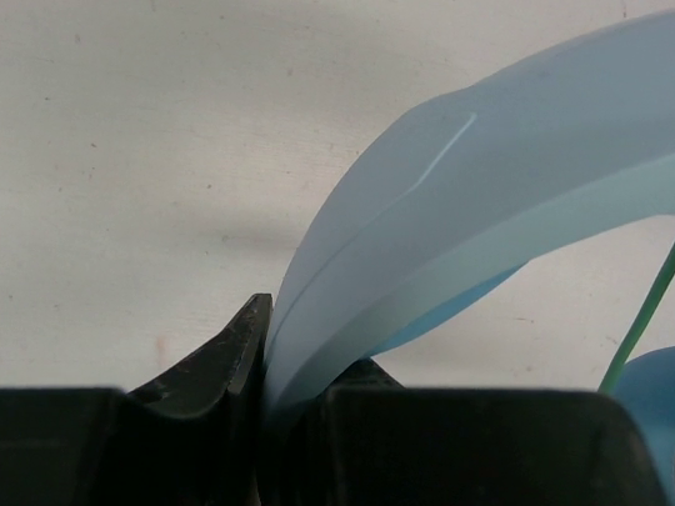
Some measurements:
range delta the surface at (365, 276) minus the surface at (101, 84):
-0.304 m
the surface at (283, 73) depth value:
0.414 m
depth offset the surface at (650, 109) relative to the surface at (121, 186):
-0.328 m
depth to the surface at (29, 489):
0.030 m
